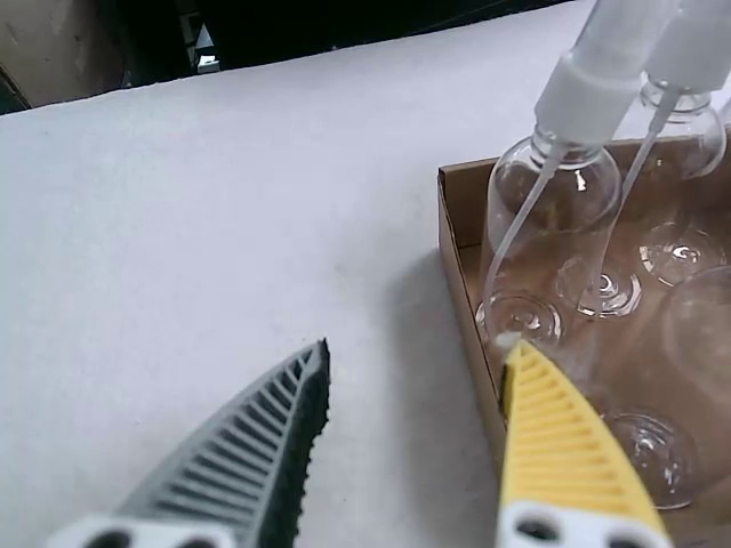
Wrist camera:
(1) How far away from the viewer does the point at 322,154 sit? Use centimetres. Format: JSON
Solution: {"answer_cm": 33.0}
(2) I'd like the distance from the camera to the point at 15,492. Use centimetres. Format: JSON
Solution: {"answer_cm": 20.7}
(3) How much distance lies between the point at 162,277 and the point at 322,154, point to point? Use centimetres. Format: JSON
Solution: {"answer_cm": 12.5}
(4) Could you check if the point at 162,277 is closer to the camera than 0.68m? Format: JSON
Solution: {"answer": true}
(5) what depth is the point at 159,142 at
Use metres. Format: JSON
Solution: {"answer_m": 0.357}
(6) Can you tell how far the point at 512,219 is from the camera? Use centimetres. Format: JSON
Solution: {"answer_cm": 18.3}
